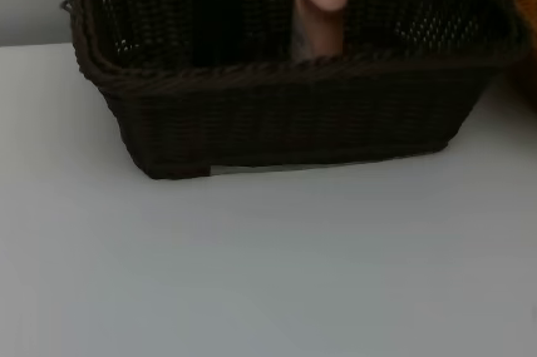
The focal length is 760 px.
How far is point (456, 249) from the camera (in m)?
0.512
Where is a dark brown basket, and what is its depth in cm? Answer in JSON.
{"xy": [418, 63], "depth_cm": 47.7}
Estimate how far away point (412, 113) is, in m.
0.526
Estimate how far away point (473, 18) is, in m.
0.571
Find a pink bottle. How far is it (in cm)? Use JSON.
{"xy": [320, 30], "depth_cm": 55.2}
